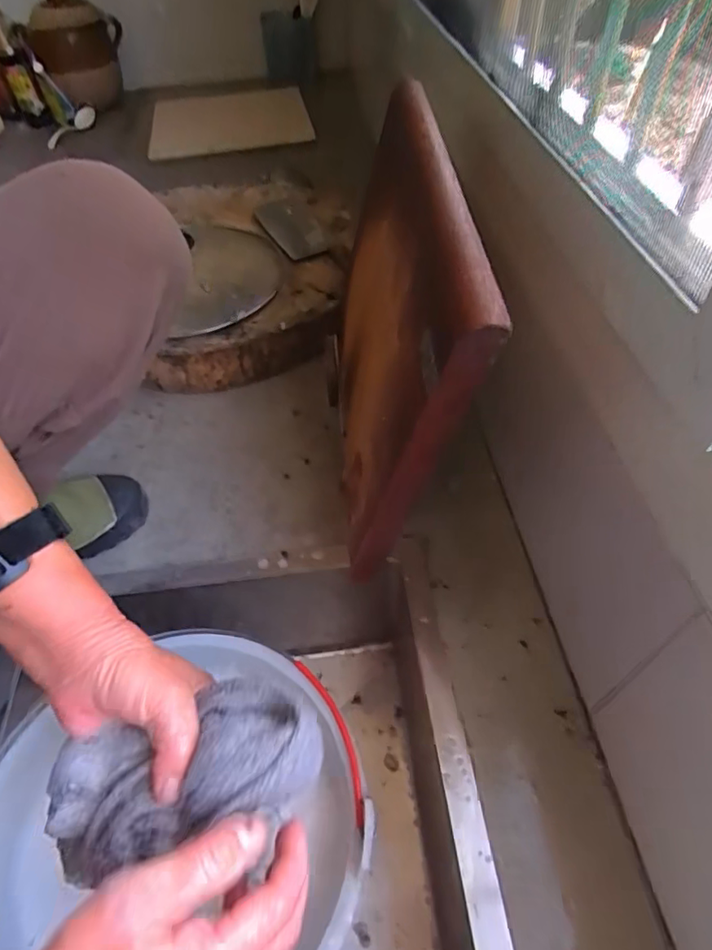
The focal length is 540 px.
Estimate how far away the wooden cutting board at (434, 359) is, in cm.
49.0
